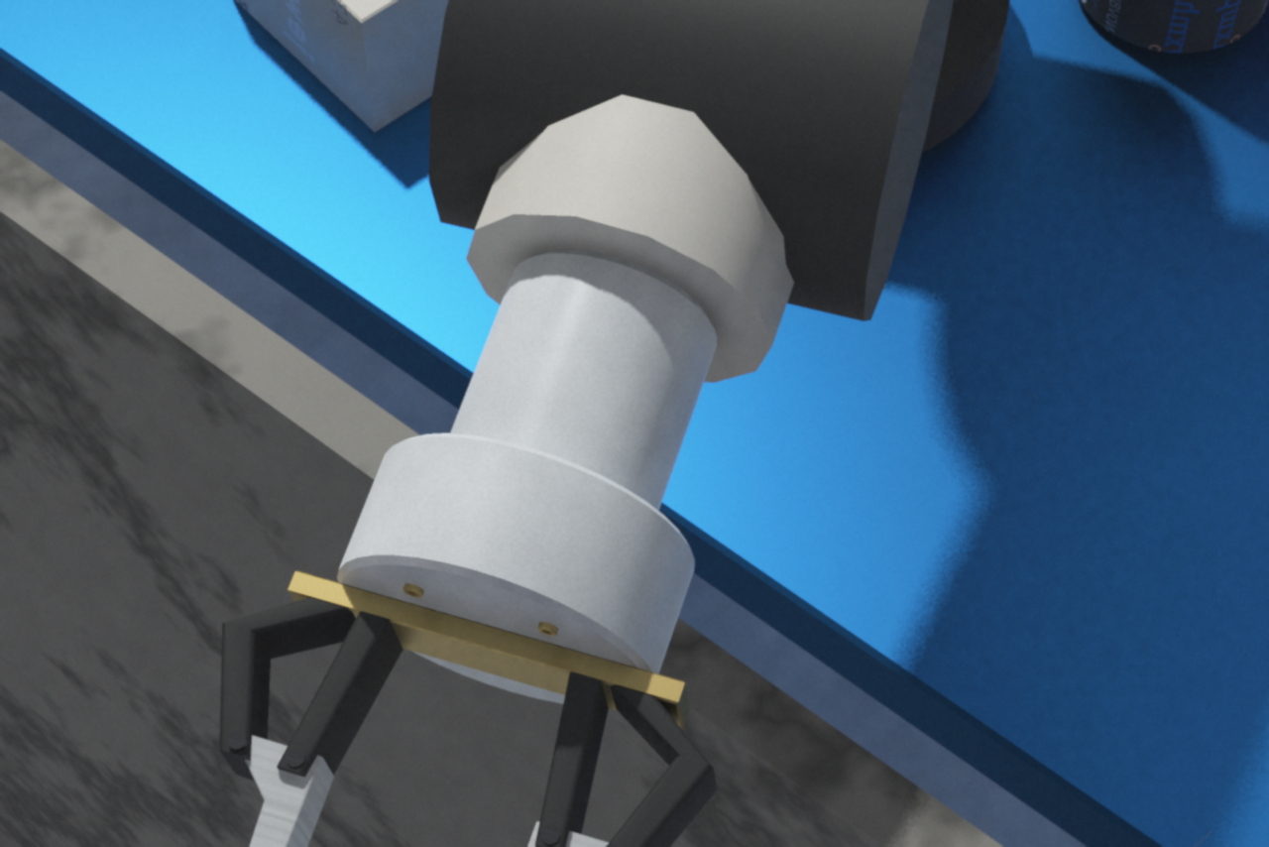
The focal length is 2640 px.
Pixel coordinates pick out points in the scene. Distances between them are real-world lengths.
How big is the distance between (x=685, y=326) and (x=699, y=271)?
16mm

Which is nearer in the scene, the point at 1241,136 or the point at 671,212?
the point at 671,212

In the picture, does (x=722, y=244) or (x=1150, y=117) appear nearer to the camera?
(x=722, y=244)

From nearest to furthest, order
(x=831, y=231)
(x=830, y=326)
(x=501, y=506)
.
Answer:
1. (x=501, y=506)
2. (x=831, y=231)
3. (x=830, y=326)

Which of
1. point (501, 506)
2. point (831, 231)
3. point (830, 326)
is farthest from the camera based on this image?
point (830, 326)

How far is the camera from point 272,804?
2.034 feet

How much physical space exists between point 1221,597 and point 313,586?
36.9cm

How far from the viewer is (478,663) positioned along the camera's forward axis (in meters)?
0.643

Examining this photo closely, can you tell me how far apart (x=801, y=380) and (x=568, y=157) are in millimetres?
295

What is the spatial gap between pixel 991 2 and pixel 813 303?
0.337m

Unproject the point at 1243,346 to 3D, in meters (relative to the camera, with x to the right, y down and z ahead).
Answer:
(0.218, -0.028, 0.944)

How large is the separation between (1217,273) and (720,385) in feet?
0.621

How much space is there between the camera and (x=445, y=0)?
97.2 cm

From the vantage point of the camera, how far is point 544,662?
62.8 centimetres

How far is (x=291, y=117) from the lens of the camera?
3.286ft

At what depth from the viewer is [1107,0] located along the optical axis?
100.9 cm

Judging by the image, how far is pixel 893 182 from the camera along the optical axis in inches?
26.70

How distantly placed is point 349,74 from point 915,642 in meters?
0.304

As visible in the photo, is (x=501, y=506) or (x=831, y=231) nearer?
(x=501, y=506)

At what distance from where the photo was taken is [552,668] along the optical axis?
0.628m

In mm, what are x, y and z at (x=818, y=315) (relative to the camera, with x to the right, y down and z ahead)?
(66, -39, 951)

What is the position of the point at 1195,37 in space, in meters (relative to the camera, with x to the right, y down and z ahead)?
(0.214, -0.147, 1.006)

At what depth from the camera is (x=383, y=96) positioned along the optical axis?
985 mm
